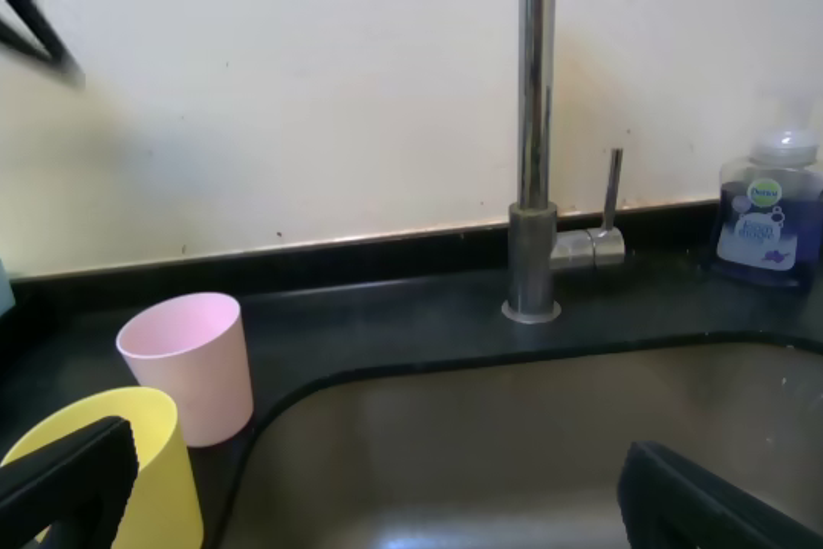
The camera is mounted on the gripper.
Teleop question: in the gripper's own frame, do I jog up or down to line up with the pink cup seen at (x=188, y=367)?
down

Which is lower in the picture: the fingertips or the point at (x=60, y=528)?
the point at (x=60, y=528)

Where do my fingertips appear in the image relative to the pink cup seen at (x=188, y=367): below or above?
below

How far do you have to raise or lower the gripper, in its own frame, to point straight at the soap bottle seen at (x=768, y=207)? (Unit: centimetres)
down by 5.7 cm

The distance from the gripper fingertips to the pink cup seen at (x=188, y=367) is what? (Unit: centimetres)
22.3 cm

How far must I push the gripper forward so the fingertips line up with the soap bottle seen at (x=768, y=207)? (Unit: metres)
0.305 m

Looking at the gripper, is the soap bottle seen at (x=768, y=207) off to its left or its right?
right

